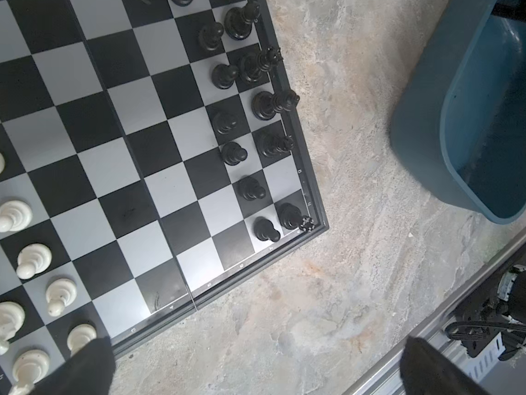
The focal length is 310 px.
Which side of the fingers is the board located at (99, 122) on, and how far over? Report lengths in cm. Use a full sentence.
The side offset from the fingertips to the board located at (99, 122) works out to 9.4cm to the left.
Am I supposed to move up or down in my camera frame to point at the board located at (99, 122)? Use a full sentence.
In the gripper's camera frame, the direction toward the board located at (99, 122) is up.
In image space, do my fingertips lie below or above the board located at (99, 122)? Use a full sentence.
The fingertips appear below the board located at (99, 122) in the image.
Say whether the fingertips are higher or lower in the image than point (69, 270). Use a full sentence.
The fingertips are lower in the image.
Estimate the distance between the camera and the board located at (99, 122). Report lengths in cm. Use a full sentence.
The distance between the lens and the board located at (99, 122) is 18.8cm.
